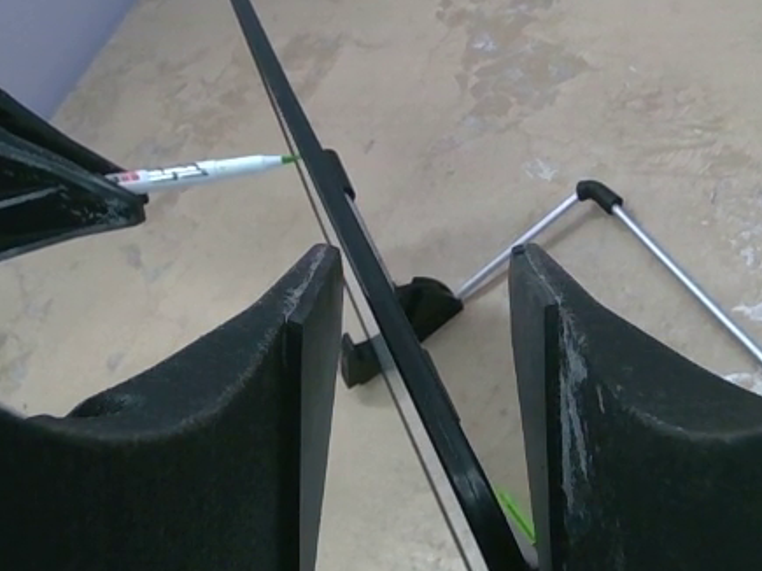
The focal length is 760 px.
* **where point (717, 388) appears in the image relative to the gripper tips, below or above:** below
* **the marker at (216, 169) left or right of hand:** left
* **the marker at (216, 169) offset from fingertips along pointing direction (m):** 0.153
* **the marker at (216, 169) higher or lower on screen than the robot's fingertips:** higher
